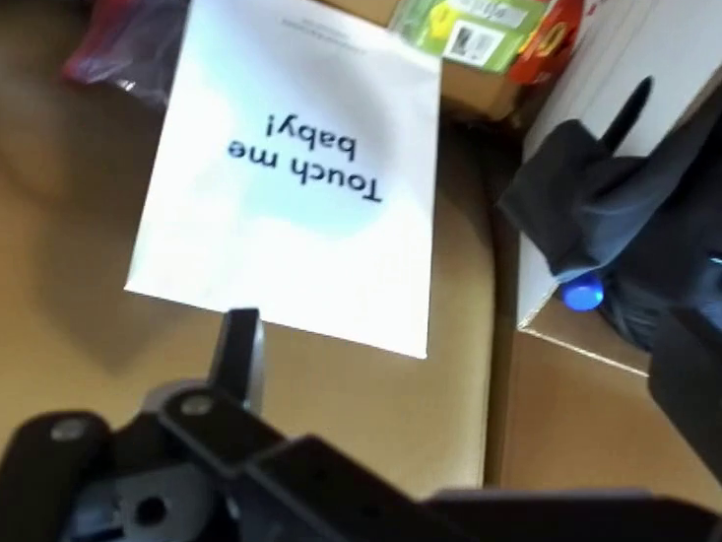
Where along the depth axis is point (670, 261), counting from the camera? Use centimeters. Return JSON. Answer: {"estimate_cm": 53.2}
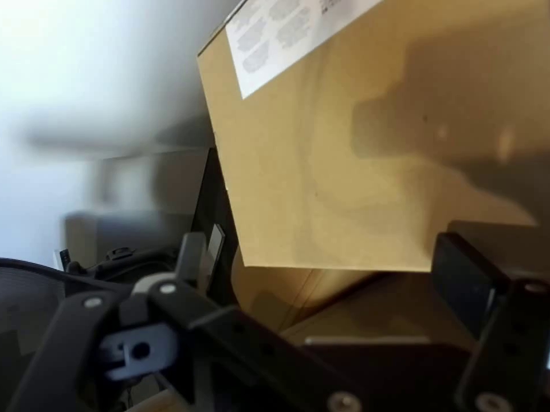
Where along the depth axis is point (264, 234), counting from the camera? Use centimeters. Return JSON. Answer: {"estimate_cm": 27.5}
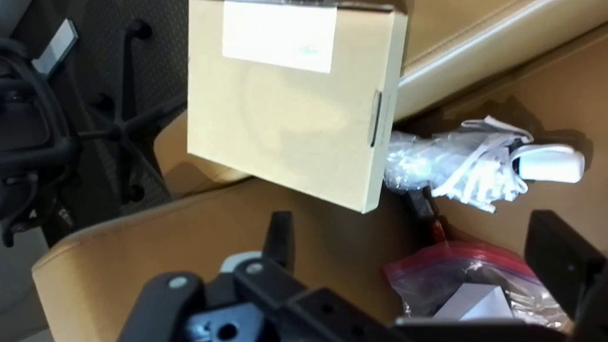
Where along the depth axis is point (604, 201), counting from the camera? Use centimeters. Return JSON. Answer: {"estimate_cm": 49.4}
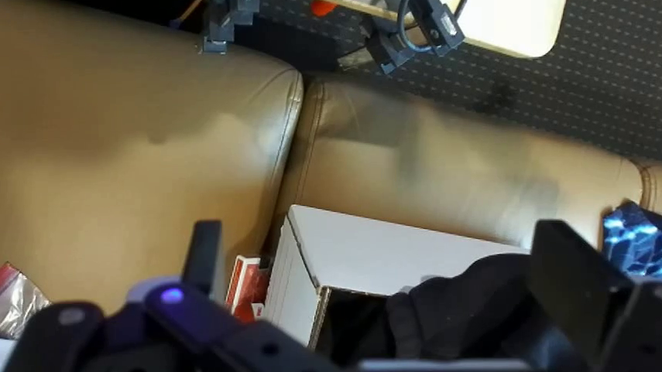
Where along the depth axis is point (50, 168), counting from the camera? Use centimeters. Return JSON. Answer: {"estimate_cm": 68.0}
